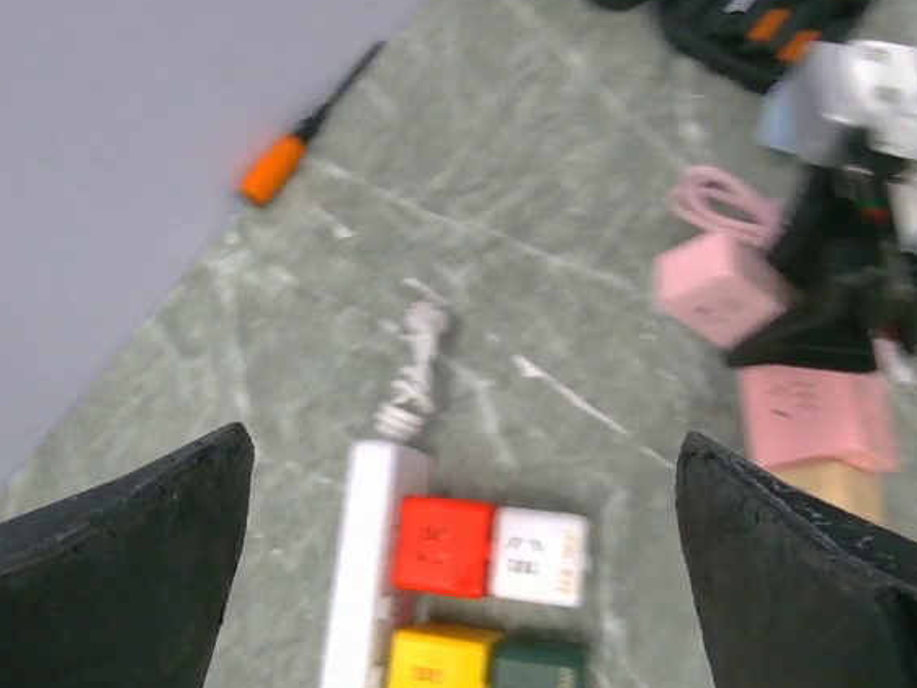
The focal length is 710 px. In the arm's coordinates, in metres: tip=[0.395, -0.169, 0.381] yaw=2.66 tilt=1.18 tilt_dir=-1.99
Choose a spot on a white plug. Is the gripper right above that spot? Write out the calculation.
White plug: at (391, 469)
Where the gripper would land: (557, 528)
Error right in the picture ~ -0.103 m
Error up in the picture ~ 0.035 m
Picture right, in the arm's axes = (cos(yaw), sin(yaw)) = (cos(2.66), sin(2.66)) = (-0.886, 0.463)
Picture up, in the arm's axes = (-sin(yaw), cos(yaw)) = (-0.463, -0.886)
Move = error right * picture right + error up * picture up = -0.103 * (-0.886, 0.463) + 0.035 * (-0.463, -0.886) = (0.075, -0.079) m
Target = tip + move = (0.395, -0.169) + (0.075, -0.079) = (0.470, -0.248) m
Distance to move = sqrt(0.075**2 + (-0.079)**2) = 0.109 m
Lined up (within 0.02 m)? 0.109 >= 0.02, so no
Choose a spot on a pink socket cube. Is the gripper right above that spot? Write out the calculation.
Pink socket cube: at (718, 288)
Where the gripper would land: (557, 528)
Error right in the picture ~ 0.086 m
Error up in the picture ~ 0.103 m
Picture right, in the arm's axes = (cos(yaw), sin(yaw)) = (cos(2.66), sin(2.66)) = (-0.886, 0.463)
Picture up, in the arm's axes = (-sin(yaw), cos(yaw)) = (-0.463, -0.886)
Move = error right * picture right + error up * picture up = 0.086 * (-0.886, 0.463) + 0.103 * (-0.463, -0.886) = (-0.124, -0.051) m
Target = tip + move = (0.395, -0.169) + (-0.124, -0.051) = (0.271, -0.220) m
Distance to move = sqrt((-0.124)**2 + (-0.051)**2) = 0.134 m
Lined up (within 0.02 m)? 0.134 >= 0.02, so no
